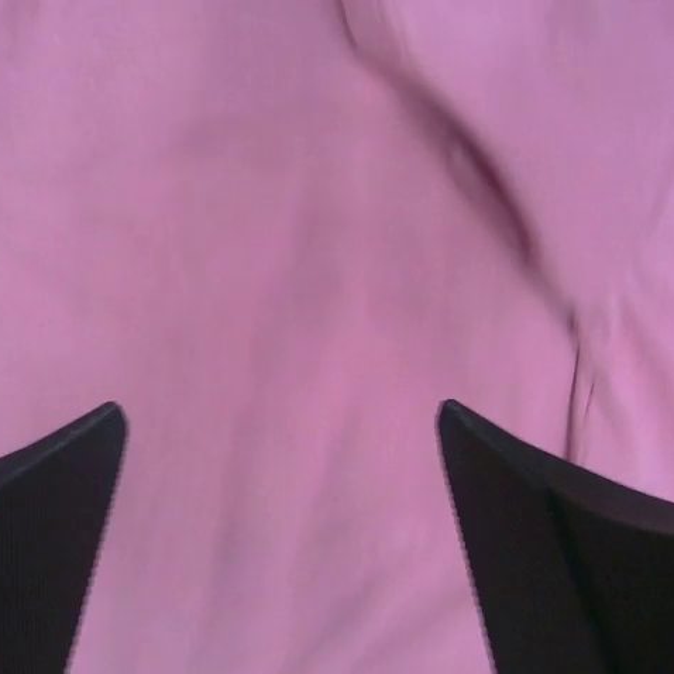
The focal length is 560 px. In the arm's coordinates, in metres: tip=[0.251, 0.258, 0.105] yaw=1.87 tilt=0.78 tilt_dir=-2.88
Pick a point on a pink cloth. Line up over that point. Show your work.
Pink cloth: at (172, 207)
Going straight down, the gripper lands at: (278, 368)
Offset right in the picture ~ -0.043 m
Offset up in the picture ~ 0.068 m
Picture right, in the arm's axes = (cos(yaw), sin(yaw)) = (cos(1.87), sin(1.87)) = (-0.295, 0.956)
Picture up, in the arm's axes = (-sin(yaw), cos(yaw)) = (-0.956, -0.295)
Move = offset right * picture right + offset up * picture up = -0.043 * (-0.295, 0.956) + 0.068 * (-0.956, -0.295) = (-0.052, -0.061) m
New position = tip + move = (0.251, 0.258) + (-0.052, -0.061) = (0.199, 0.197) m
Length of the move = sqrt((-0.052)**2 + (-0.061)**2) = 0.080 m
Already lined up (within 0.02 m)? 0.080 >= 0.02, so no
